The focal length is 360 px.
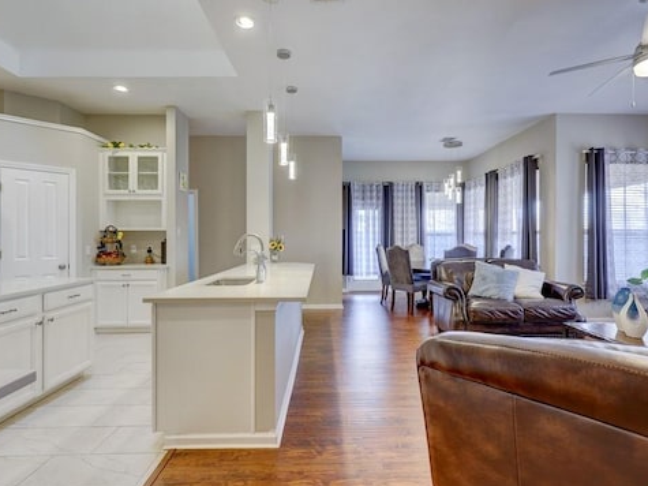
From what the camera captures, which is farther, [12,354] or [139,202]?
[139,202]

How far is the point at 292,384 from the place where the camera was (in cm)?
301

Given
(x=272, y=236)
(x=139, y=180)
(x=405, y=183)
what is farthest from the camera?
(x=405, y=183)

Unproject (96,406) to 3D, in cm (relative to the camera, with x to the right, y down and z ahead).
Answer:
(-166, 119, 267)

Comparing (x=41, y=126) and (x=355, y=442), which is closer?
(x=355, y=442)

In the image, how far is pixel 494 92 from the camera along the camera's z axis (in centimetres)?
419

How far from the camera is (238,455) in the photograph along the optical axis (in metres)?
2.07

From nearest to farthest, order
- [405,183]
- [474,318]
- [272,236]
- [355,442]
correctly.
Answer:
1. [355,442]
2. [474,318]
3. [272,236]
4. [405,183]

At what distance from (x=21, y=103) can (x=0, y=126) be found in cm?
53

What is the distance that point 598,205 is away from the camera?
4714mm

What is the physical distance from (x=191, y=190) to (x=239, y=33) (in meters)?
3.41

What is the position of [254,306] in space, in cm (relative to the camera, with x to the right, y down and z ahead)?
(-41, 38, 215)

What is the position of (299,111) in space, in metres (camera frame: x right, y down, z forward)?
(-0.33, -1.80, 4.86)

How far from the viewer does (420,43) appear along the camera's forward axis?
121 inches

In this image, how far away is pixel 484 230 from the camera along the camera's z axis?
7.27 metres

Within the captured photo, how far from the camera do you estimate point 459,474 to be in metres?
1.04

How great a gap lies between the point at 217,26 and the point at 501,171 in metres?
5.54

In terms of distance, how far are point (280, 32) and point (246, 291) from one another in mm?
2148

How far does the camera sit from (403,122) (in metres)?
5.42

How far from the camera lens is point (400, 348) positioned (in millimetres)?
3975

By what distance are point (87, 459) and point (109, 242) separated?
3472 mm

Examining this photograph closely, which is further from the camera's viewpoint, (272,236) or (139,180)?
(272,236)

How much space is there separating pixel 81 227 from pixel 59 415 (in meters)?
2.75
